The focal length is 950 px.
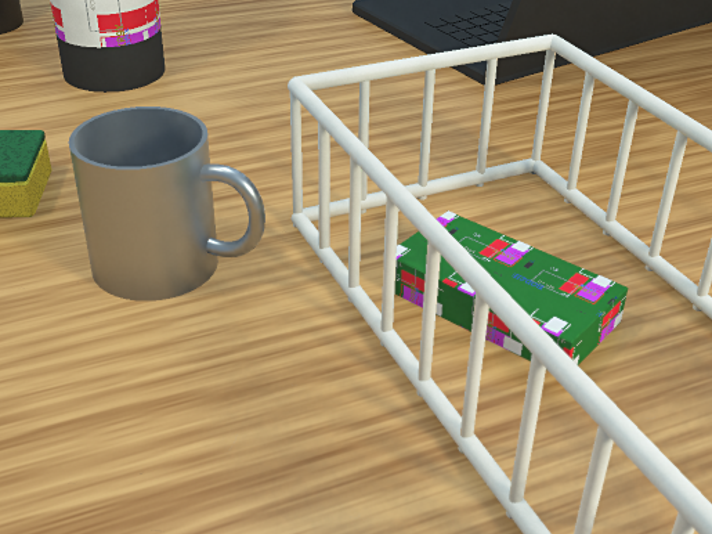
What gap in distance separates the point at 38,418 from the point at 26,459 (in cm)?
2.9

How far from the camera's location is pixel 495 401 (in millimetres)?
506

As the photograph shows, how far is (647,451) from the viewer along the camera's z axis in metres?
0.331

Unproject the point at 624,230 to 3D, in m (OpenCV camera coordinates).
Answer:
(0.177, -0.024, 0.626)

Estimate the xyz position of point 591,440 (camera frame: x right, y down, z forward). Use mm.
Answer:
(120, 89, 483)

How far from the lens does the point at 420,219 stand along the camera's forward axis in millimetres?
455

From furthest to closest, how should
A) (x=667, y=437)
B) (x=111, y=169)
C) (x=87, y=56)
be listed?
(x=87, y=56) → (x=111, y=169) → (x=667, y=437)

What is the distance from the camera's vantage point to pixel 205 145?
0.550m

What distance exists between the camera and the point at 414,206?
0.463m

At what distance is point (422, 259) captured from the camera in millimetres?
567

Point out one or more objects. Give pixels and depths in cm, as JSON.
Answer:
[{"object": "laptop", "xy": [568, 2], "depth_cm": 80.1}, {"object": "box", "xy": [530, 281], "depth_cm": 55.0}, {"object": "mug", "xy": [154, 205], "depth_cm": 53.7}]

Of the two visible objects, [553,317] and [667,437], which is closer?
[667,437]

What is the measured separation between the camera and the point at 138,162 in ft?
1.979

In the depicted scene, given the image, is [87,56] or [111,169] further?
[87,56]

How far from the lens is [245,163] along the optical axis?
71.3cm

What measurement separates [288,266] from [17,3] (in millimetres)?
491

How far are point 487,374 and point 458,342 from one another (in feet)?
0.100

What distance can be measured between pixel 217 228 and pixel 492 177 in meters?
0.202
